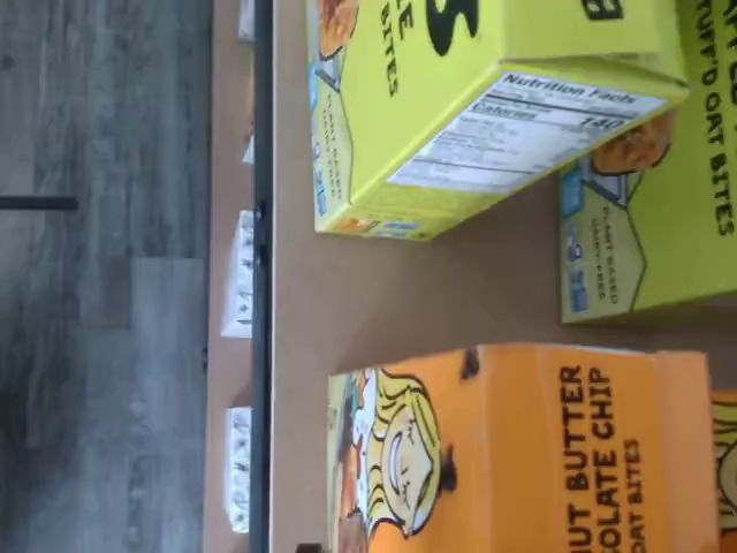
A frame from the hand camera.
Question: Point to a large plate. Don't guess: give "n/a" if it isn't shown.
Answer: n/a

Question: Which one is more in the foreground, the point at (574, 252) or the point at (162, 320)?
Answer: The point at (574, 252).

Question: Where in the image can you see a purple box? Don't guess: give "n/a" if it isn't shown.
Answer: n/a

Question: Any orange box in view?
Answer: Yep.

